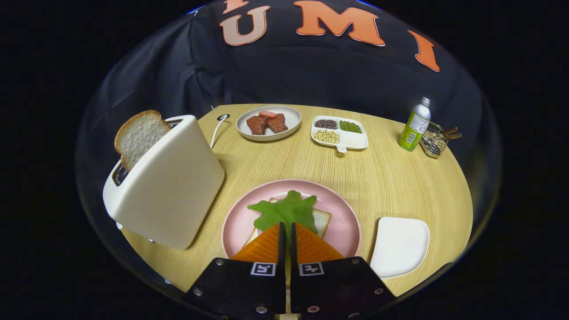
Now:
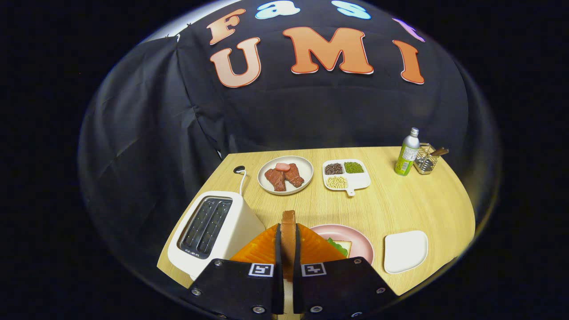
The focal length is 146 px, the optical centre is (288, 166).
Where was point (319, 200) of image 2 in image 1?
[301, 152]
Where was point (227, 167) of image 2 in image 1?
[212, 116]
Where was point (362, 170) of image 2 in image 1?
[360, 131]
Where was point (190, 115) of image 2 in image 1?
[189, 71]
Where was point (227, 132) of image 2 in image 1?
[224, 88]
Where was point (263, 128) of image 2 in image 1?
[260, 84]
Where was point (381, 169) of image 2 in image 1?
[382, 136]
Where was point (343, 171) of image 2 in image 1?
[337, 128]
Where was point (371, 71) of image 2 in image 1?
[382, 44]
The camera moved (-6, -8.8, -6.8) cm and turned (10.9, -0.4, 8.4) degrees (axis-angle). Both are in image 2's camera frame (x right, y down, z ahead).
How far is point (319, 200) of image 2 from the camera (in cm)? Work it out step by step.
In image 1: (301, 152)
Lens distortion: too large to triangulate
Depth by eye: about 39.7 cm
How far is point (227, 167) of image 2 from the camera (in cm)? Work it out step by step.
In image 1: (212, 116)
Lens distortion: too large to triangulate
Depth by eye: about 62.0 cm
